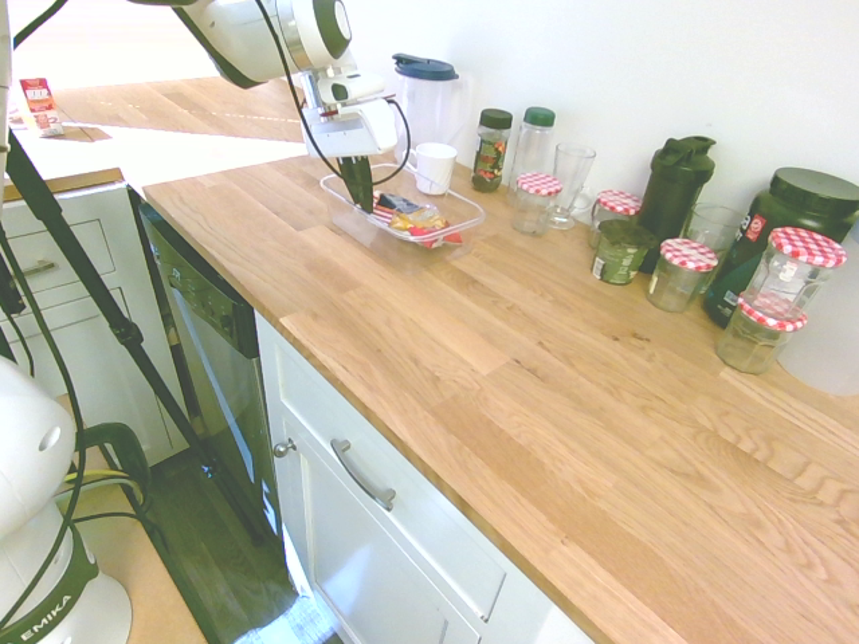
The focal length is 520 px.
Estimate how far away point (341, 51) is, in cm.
68.0
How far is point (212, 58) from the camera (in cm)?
64.5
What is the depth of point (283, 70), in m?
0.68
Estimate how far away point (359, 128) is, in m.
0.76
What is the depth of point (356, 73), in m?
0.76
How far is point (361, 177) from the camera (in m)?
0.83
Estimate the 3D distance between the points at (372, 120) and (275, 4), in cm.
17.8
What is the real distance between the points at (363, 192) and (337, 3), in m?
0.27
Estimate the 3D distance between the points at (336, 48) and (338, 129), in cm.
14.4
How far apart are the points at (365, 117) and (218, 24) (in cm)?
21.1
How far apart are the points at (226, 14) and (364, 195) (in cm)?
30.9
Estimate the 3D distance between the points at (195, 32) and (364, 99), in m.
0.23
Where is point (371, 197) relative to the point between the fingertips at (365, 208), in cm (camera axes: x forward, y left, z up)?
-1.1, -1.0, 1.5
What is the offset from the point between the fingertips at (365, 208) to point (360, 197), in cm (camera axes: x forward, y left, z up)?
-2.2, 0.6, 1.3
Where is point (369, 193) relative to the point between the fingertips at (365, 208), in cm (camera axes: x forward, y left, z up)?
-1.6, -0.9, 2.1
